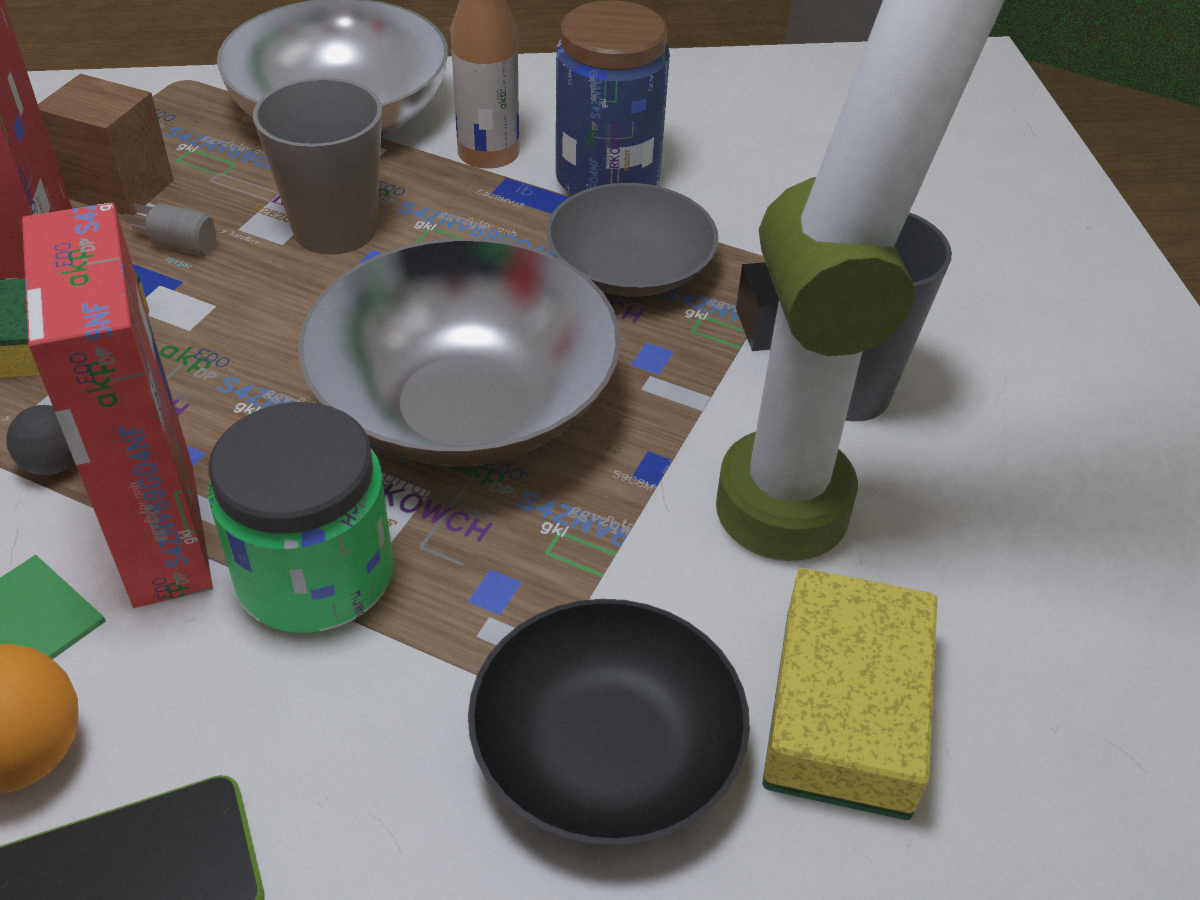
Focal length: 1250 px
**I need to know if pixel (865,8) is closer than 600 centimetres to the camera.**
yes

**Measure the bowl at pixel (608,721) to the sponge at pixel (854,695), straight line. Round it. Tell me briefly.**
~12 centimetres

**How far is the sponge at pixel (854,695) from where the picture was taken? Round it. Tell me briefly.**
Depth: 59 centimetres.

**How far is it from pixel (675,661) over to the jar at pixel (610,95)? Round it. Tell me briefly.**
~41 centimetres

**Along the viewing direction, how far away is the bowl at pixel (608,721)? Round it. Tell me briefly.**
Approximately 61 centimetres.

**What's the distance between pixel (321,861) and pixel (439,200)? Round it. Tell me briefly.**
They're about 51 centimetres apart.

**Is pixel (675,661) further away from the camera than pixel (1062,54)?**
no

